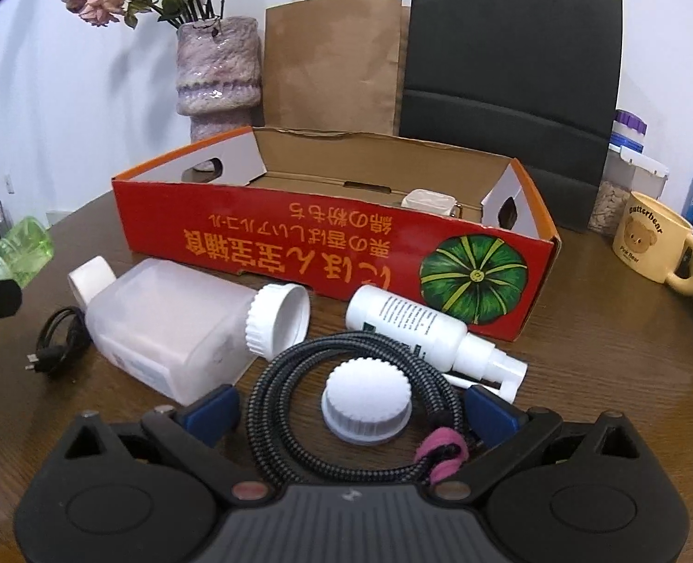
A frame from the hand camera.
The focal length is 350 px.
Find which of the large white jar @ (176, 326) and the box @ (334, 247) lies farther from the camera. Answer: The box.
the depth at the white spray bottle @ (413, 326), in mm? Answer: 166 mm.
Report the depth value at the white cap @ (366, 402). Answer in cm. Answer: 13.9 cm.
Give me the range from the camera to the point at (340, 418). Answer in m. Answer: 0.136 m.
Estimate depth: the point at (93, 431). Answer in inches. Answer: 2.6 in.
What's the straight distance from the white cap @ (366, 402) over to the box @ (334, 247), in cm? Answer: 9.4 cm.
